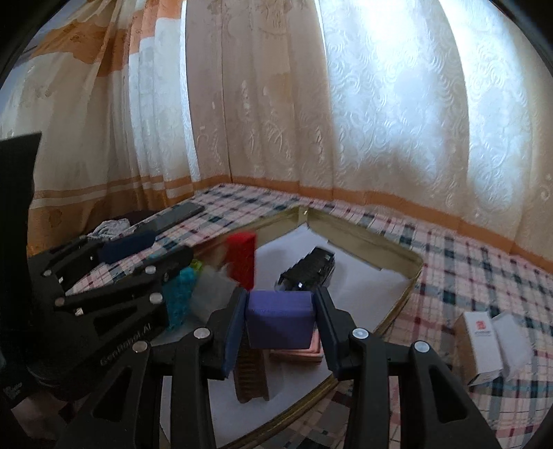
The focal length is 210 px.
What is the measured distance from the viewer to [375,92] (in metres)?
0.297

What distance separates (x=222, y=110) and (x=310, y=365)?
58.7 centimetres

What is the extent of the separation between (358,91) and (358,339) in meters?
0.391

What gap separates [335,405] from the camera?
120mm

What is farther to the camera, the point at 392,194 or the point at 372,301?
the point at 392,194

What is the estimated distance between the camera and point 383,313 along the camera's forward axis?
0.185 metres

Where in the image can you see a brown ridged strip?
(251,373)

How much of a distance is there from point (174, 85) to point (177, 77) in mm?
29

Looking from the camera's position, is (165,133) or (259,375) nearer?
(259,375)

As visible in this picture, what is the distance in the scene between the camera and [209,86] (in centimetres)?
44.7

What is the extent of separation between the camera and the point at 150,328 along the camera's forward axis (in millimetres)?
79

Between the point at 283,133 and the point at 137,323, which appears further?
the point at 283,133

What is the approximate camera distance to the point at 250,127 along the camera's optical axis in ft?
1.547

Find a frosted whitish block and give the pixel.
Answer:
(214, 294)

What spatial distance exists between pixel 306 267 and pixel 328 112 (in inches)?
12.63

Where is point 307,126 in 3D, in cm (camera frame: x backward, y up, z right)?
(-38.8, 22.8, 5.7)

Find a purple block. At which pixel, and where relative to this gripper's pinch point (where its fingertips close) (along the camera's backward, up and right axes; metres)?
[280, 318], offset (0.027, -0.004, 0.000)

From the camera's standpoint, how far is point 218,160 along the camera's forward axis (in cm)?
57.8

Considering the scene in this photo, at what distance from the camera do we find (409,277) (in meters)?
0.210

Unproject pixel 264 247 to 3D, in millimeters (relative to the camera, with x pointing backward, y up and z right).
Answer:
(-296, -13, -21)
